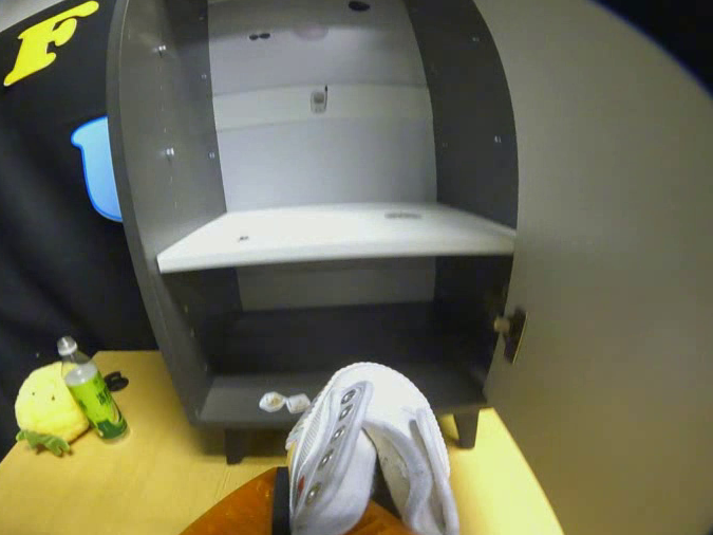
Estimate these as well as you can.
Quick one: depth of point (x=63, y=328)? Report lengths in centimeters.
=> 57.1 centimeters
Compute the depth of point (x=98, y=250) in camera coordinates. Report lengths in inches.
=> 21.6 inches
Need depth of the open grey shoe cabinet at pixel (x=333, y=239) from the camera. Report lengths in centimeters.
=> 30.0 centimeters
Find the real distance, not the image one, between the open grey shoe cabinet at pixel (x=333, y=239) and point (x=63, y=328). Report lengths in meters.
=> 0.713 meters
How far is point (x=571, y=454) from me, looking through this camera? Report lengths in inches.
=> 7.5 inches
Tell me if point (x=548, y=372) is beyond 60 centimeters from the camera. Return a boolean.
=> false
